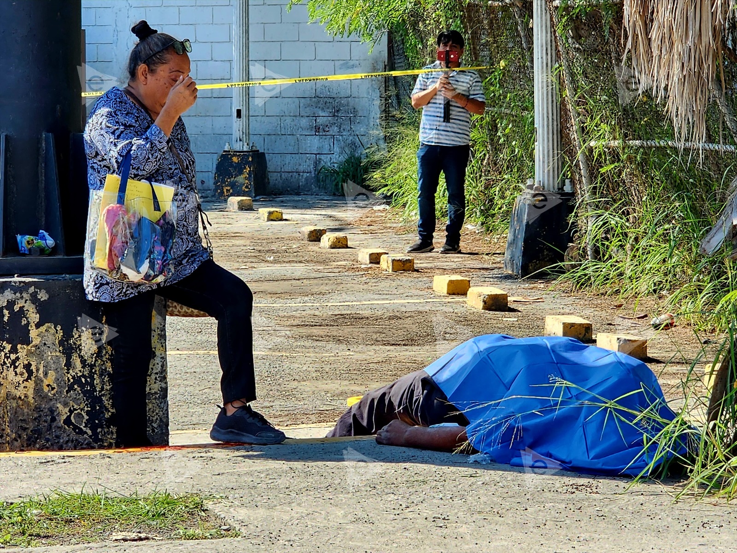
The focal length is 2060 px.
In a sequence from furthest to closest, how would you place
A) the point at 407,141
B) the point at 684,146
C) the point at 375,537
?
the point at 407,141 > the point at 684,146 > the point at 375,537

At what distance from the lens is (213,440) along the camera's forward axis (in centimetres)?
881

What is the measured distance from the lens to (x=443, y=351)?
12687 millimetres

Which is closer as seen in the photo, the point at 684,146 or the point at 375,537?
the point at 375,537

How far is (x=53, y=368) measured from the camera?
27.5 ft

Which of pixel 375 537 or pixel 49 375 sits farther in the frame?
pixel 49 375

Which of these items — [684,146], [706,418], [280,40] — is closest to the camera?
[706,418]

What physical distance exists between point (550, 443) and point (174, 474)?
143 centimetres

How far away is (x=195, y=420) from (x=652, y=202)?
609 cm

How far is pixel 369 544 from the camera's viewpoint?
6004 mm

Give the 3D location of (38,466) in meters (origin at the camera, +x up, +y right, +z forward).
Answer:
(-0.69, -1.20, 7.51)

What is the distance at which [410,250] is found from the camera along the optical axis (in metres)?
20.6

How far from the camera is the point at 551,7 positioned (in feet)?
56.0

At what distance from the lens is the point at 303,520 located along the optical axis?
6.38 meters

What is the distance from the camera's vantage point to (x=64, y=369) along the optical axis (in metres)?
8.38

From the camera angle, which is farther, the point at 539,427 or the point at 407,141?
the point at 407,141

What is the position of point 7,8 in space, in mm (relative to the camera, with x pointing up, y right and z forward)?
(1111, -1499, 8570)

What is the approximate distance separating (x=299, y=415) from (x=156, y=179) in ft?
7.68

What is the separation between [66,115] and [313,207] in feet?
70.9

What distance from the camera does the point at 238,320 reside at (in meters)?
8.45

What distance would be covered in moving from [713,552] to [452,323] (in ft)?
27.7

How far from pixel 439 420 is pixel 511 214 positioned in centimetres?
995

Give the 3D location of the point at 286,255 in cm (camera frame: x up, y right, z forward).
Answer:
(21, -84, 2102)
